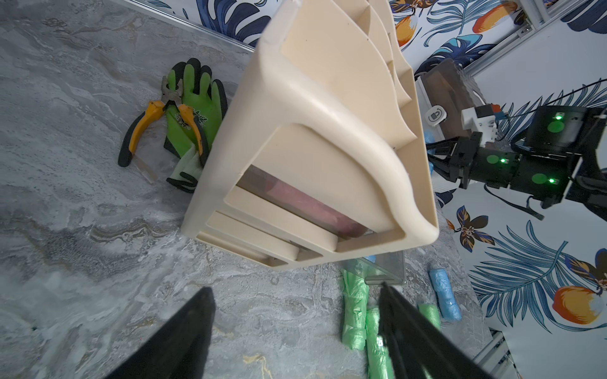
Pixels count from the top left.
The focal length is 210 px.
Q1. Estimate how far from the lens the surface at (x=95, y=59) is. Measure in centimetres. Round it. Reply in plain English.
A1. 31 centimetres from the camera.

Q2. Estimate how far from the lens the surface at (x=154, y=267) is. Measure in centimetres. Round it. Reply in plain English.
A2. 26 centimetres from the camera.

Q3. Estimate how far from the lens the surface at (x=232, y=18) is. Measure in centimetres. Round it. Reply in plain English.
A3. 48 centimetres from the camera.

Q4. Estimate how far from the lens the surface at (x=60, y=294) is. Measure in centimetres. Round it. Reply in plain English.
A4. 21 centimetres from the camera.

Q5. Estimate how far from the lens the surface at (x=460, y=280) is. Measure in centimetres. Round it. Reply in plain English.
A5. 61 centimetres from the camera.

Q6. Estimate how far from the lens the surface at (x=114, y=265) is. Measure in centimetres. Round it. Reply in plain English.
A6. 24 centimetres from the camera.

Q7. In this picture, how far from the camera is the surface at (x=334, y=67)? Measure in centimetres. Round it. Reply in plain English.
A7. Its depth is about 16 centimetres.

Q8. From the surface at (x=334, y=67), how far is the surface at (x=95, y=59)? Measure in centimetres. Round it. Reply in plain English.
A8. It comes to 37 centimetres.

